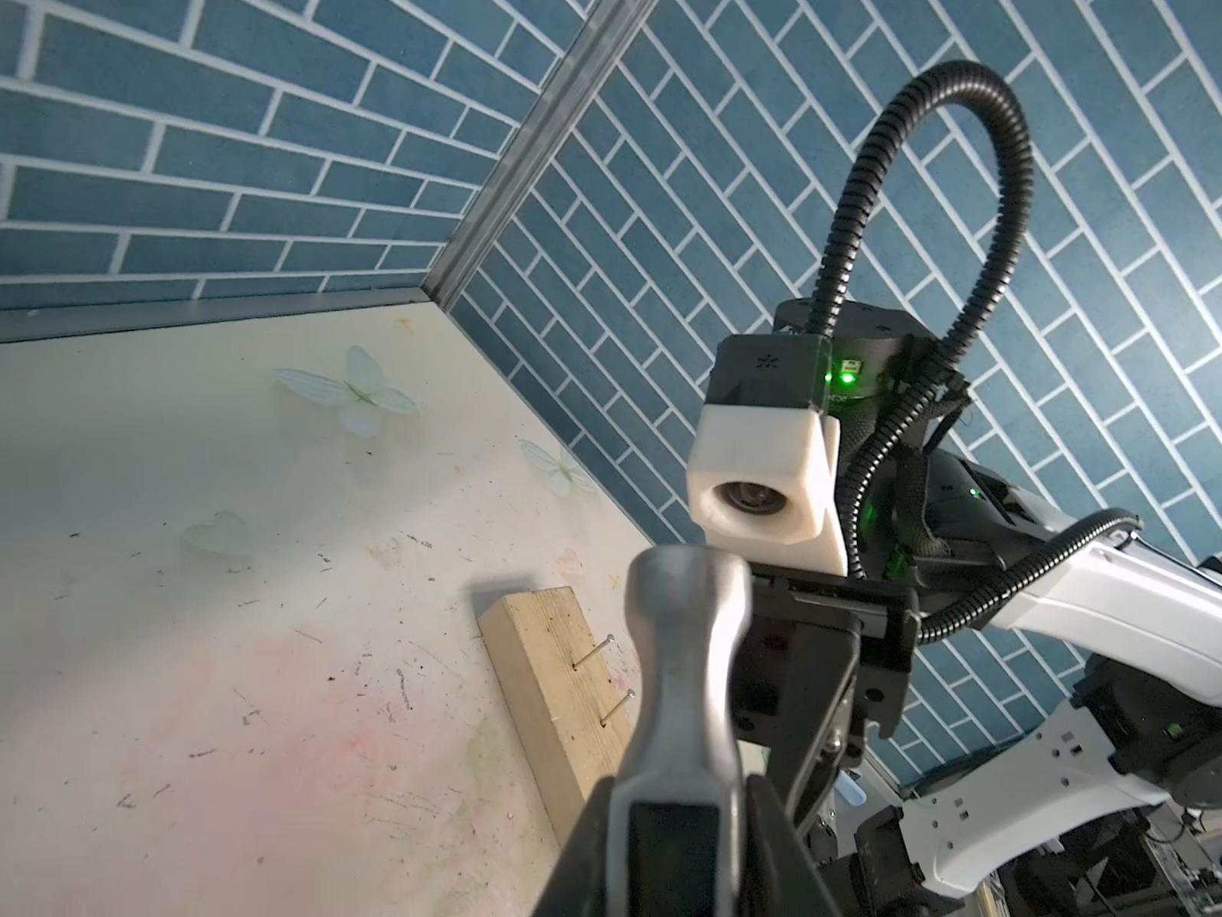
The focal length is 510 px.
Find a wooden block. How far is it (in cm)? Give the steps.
Location: (552, 674)
Opposite edges: (516, 728), (625, 688)
Size in the image = sqrt((625 - 516)^2 + (728 - 688)^2) = 116 px
Real size ≈ 9.8 cm
Depth = focal length * real size / size in the image = 510 * 9.8 / 116 = 43.1 cm
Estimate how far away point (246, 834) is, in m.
0.259
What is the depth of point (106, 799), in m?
0.232
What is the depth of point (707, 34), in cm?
53.2
